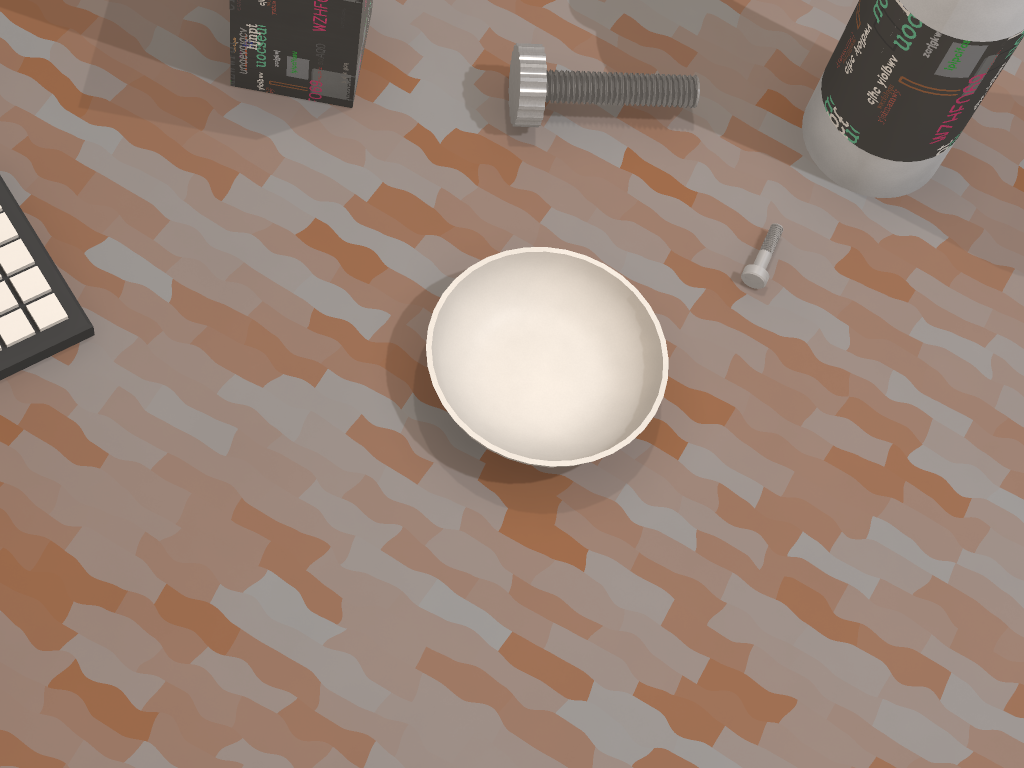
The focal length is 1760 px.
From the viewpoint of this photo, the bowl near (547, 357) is 97.5 centimetres away.
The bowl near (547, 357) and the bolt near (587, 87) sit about 16.7 centimetres from each other.
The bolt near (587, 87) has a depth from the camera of 102.5 centimetres.
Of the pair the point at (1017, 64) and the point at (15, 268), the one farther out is the point at (1017, 64).
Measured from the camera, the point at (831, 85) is 101.8 centimetres away.
